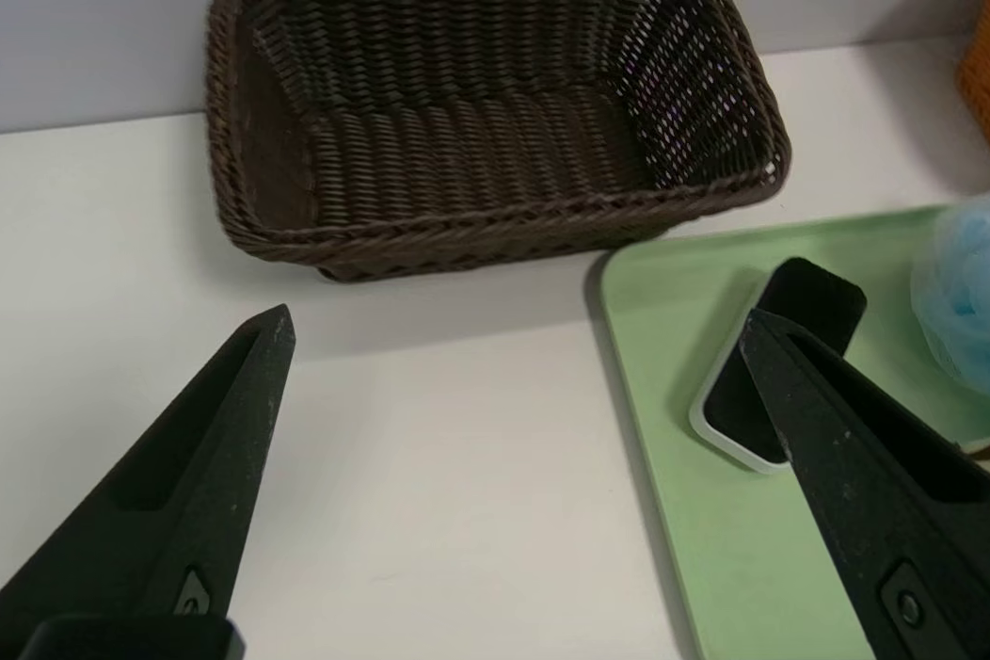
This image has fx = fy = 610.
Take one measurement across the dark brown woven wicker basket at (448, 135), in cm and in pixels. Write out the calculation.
Physical span ≈ 29.9 cm
Edge pixels: (210, 140), (787, 140)
Span in pixels = 787 − 210 = 577 px
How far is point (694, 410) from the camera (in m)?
0.345
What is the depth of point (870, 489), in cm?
8.4
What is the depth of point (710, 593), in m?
0.321
